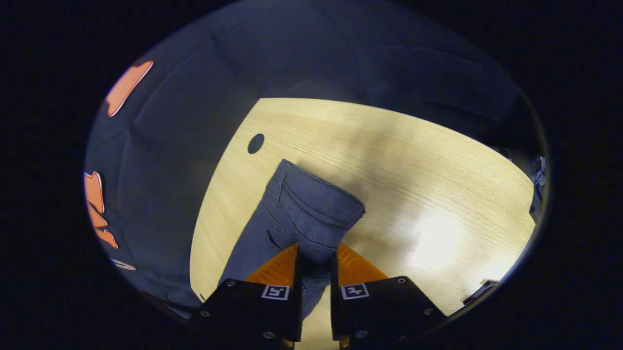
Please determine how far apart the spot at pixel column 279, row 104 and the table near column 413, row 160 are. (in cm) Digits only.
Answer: 32.3
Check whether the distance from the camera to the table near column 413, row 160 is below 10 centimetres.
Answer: No.
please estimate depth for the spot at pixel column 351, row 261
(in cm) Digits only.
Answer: 10.2
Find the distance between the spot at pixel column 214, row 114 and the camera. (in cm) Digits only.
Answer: 30.7
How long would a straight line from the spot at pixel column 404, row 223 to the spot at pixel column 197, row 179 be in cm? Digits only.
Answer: 48.2
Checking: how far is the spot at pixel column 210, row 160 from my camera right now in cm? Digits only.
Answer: 36.5
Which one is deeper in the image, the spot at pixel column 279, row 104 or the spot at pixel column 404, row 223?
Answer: spot at pixel column 279, row 104
